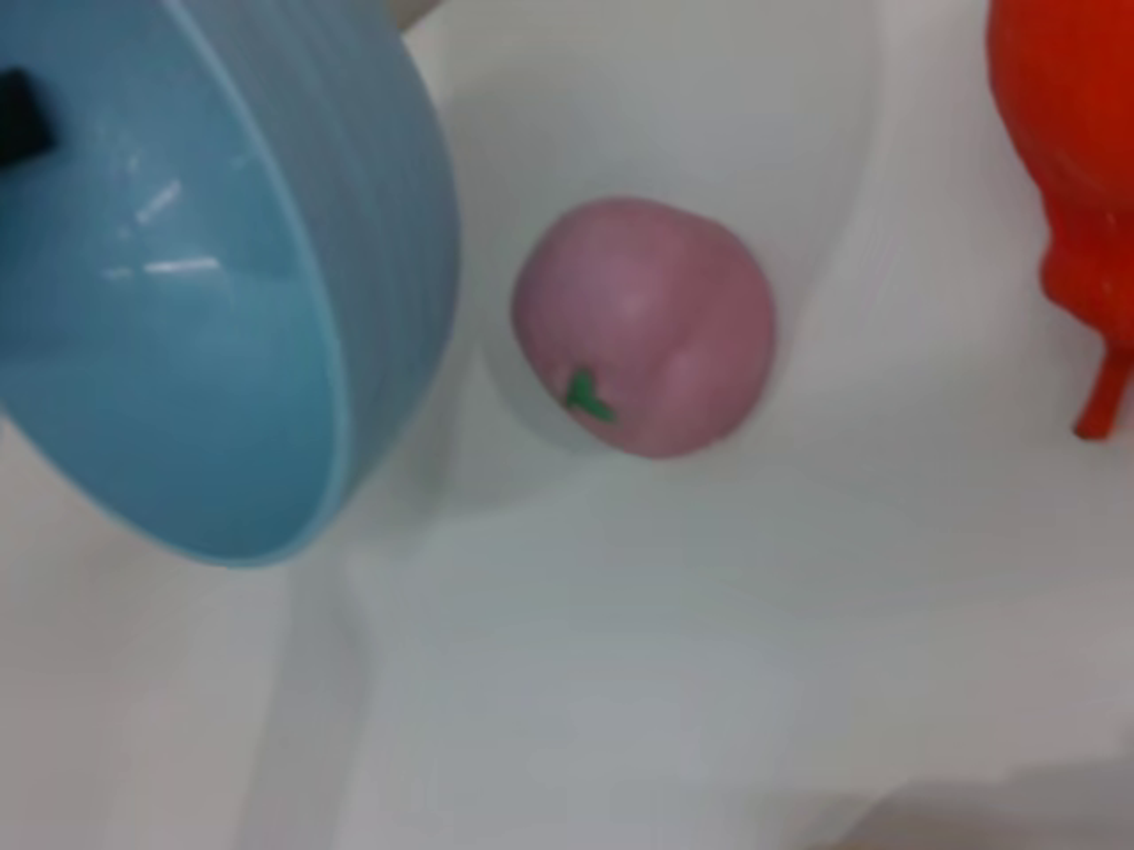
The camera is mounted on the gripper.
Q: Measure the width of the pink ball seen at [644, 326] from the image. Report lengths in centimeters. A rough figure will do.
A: Roughly 6 centimeters.
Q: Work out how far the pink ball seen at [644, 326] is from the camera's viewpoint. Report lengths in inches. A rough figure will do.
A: Roughly 9 inches.
